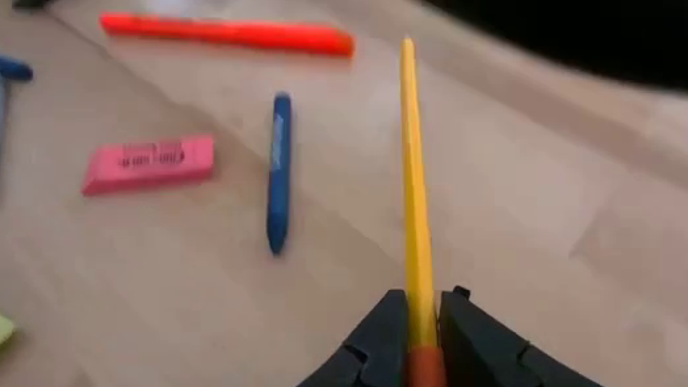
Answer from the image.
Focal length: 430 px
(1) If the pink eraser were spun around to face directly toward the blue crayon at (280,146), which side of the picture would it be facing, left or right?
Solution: Right.
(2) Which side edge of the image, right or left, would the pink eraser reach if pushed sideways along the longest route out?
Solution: Right.
